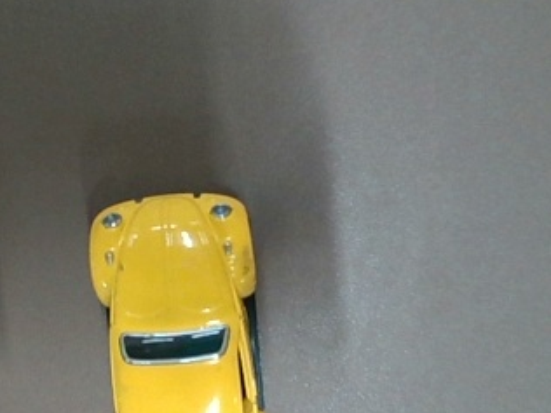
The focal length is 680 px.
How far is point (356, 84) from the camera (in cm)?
19.8
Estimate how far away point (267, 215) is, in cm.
20.7
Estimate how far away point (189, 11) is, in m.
0.197
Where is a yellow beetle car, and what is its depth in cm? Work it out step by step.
Position in the image: (171, 253)
Endpoints: (112, 370), (258, 357)
Size in the image = √((258 − 112)² + (370 − 357)²) = 147 px
Actual size ≈ 4.1 cm
Distance = focal length × actual size / size in the image = 680 × 4.1 / 147 = 19.0 cm
